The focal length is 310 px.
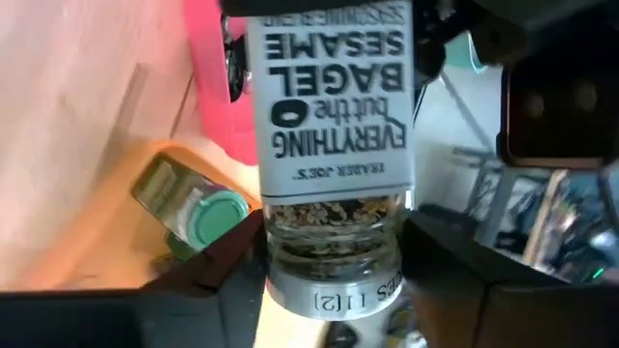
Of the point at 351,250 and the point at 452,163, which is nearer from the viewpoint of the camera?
the point at 351,250

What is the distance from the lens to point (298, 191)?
0.262ft

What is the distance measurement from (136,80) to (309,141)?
235 millimetres

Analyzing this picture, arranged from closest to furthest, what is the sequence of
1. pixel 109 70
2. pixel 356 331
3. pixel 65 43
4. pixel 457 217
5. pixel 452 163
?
pixel 65 43, pixel 109 70, pixel 356 331, pixel 457 217, pixel 452 163

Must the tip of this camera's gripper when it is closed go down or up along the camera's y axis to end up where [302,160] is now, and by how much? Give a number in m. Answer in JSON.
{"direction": "up", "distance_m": 0.022}

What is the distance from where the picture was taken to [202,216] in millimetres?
202

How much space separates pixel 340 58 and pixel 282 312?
1.464ft

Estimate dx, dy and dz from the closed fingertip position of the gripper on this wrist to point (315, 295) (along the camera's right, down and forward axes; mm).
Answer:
(-9, 15, -22)

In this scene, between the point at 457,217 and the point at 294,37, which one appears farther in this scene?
the point at 457,217

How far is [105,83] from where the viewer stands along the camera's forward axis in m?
0.24

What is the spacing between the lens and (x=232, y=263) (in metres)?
0.07

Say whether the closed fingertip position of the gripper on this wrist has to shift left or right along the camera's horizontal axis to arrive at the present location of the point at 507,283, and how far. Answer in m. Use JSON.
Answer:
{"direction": "right", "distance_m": 0.026}

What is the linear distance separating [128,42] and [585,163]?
29.0cm

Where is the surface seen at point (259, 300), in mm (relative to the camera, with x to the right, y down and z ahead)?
(-14, 36, 89)

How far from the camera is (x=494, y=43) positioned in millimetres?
115

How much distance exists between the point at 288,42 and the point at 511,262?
70mm

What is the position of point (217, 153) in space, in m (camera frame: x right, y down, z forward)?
(-0.095, -0.021, 0.321)

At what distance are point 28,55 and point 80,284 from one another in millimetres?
177

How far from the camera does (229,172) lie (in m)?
0.34

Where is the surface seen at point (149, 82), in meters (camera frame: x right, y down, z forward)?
(-0.134, -0.076, 0.261)

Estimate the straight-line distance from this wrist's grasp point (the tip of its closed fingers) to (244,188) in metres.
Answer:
0.26

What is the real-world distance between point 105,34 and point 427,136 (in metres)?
2.64

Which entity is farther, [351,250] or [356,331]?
[356,331]

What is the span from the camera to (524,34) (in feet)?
0.34

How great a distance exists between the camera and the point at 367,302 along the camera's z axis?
0.09 meters

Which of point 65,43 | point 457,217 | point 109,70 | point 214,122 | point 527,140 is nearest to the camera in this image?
point 527,140

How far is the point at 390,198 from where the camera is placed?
8.4cm
